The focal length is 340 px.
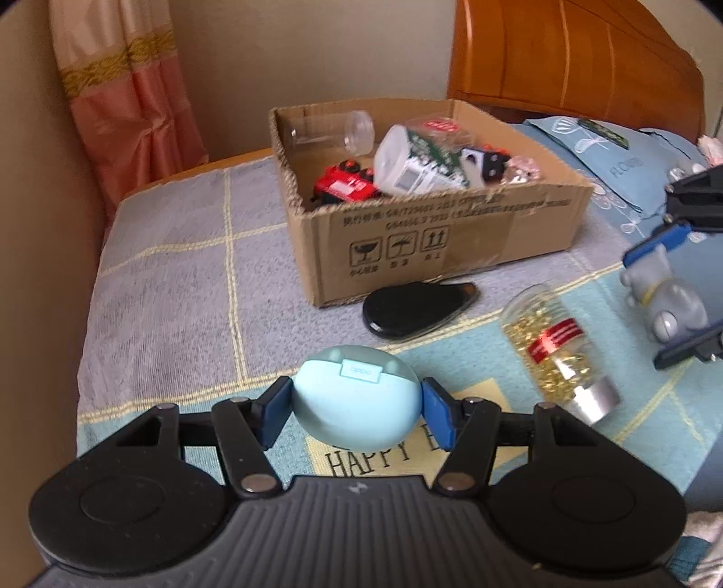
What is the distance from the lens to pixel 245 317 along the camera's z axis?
0.748 feet

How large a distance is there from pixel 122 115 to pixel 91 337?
18.87 inches

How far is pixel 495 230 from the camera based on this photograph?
22.7cm

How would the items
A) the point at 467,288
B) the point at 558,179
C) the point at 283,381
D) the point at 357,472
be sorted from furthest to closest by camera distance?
the point at 558,179
the point at 467,288
the point at 357,472
the point at 283,381

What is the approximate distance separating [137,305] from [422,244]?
8.79 inches

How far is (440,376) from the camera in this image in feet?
0.664

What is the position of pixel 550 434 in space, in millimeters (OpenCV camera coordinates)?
(51, 34, 73)

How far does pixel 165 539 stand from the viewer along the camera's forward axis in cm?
3.8

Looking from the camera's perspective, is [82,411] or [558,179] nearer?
[82,411]

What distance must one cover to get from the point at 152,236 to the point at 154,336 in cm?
13.0

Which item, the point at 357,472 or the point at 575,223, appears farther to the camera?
the point at 575,223

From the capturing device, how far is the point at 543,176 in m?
0.282

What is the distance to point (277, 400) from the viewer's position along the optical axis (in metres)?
0.124

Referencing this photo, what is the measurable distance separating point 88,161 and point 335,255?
0.659 m

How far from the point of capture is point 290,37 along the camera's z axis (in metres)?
0.660

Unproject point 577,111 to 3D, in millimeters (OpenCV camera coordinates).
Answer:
(715, -627, 784)

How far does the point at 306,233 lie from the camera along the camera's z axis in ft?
0.594

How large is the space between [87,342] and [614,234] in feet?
1.795

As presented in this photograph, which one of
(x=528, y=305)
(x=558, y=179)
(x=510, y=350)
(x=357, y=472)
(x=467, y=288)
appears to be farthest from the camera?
(x=558, y=179)

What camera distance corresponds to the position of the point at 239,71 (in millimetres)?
689

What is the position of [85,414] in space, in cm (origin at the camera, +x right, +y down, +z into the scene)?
(-18.9, 7.6, 16.7)

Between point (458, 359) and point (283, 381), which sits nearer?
point (283, 381)

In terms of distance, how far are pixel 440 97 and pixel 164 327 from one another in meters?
1.036
